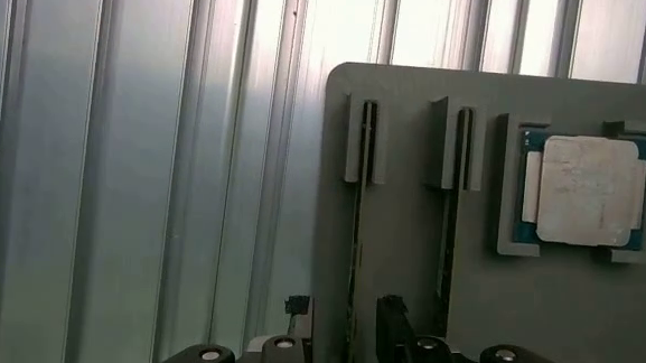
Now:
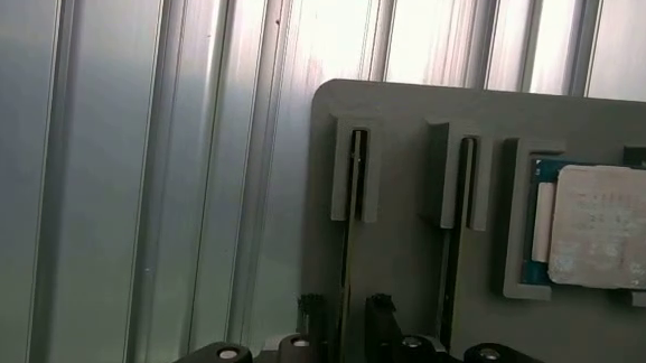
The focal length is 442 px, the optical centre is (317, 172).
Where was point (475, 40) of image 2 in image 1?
[470, 29]
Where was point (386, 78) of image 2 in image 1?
[392, 63]
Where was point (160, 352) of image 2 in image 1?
[188, 309]
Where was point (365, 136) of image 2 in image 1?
[375, 108]
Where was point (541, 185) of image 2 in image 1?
[529, 154]
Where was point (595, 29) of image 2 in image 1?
[576, 19]
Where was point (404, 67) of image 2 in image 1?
[408, 53]
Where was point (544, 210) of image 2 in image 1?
[533, 176]
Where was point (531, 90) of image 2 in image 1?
[520, 73]
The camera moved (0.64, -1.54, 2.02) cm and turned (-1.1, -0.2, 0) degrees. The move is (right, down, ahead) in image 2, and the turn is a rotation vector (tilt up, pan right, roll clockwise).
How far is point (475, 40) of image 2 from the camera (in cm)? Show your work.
Match in image 1: (470, 29)
Lens distortion: small
With the camera's turn undone = (470, 29) rotated by (1.1, 0.2, 0) degrees = (473, 19)
Shift in y = 19 - 40 = -21 px
Pixels from centre = 19 - 172 = -153 px
Depth = (focal length * move down - pixels from centre * move ahead) / shift = (442 * (-1.54) - (-153) * 2.02) / (-21) = (-680.68 - (-309.06)) / (-21) = -371.62 / (-21) = 17.7 cm
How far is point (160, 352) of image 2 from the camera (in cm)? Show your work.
Match in image 1: (188, 309)
Lens distortion: small
With the camera's turn undone = (188, 309) rotated by (1.1, 0.2, 0) degrees = (190, 300)
Shift in y = 300 - 352 = -52 px
Pixels from centre = 300 - 172 = 128 px
Depth = (focal length * move down - pixels from centre * move ahead) / shift = (442 * (-1.54) - 128 * 2.02) / (-52) = (-680.68 - 258.56) / (-52) = -939.24 / (-52) = 18.1 cm
